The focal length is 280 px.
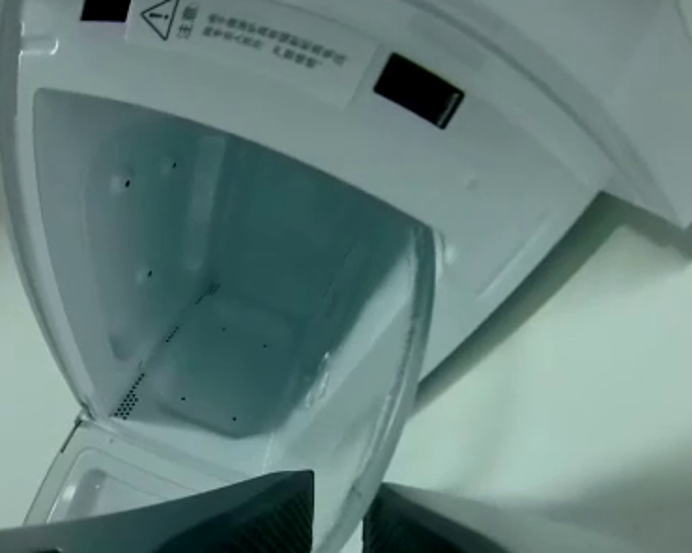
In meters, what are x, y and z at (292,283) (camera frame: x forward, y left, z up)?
(0.405, 0.076, -0.008)

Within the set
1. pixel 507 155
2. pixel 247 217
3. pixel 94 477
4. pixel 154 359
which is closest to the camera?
pixel 507 155

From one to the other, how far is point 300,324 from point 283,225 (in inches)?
6.20

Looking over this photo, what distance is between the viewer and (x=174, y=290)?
0.309 metres

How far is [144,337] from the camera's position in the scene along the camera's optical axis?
0.257 m

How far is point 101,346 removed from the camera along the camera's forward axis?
18.3cm

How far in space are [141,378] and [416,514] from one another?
1.038 feet

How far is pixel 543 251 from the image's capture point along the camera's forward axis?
8.0cm

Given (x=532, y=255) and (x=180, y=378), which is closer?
(x=532, y=255)

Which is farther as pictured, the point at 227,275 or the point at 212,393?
the point at 227,275

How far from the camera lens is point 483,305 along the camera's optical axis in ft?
0.319

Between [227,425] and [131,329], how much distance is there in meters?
0.143

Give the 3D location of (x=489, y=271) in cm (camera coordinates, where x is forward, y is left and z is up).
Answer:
(8.9, -4.7, 0.3)

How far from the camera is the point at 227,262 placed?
15.30 inches

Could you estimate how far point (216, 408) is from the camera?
11.00 inches

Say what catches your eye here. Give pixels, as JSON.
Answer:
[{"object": "plate", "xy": [354, 367]}]

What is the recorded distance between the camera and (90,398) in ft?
0.630

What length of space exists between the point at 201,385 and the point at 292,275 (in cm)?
19.0
